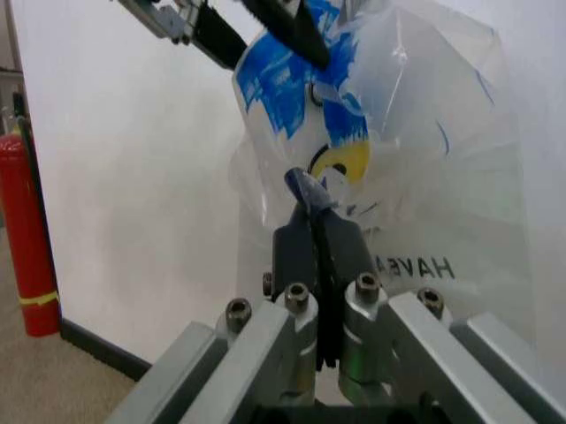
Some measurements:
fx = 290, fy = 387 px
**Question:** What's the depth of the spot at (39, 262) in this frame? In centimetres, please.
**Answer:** 78.9 cm

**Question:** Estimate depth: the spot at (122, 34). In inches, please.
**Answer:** 21.0 in

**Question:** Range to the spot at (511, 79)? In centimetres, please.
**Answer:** 30.7 cm

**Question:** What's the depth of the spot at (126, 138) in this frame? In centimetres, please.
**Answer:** 57.3 cm

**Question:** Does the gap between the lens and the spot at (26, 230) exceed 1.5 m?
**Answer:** No

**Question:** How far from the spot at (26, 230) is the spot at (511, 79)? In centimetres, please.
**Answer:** 105.0 cm

